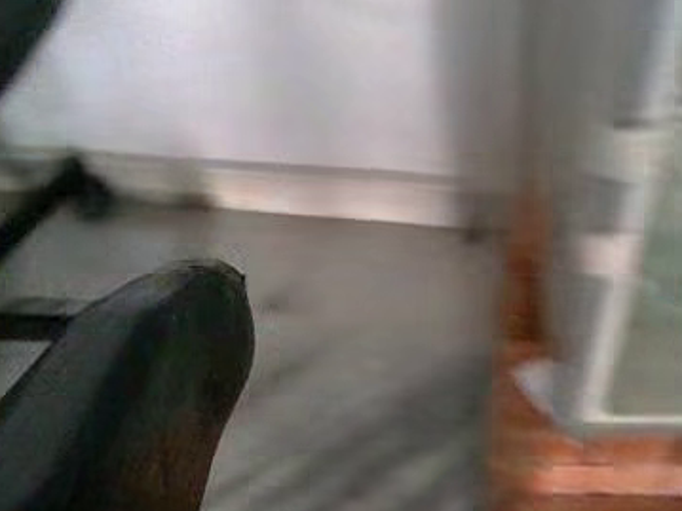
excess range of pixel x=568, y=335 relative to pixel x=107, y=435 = 0.459 m.
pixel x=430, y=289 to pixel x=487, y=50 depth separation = 0.135 m.
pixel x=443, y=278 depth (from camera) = 0.994 m.
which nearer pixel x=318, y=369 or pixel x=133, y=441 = Pixel x=133, y=441.
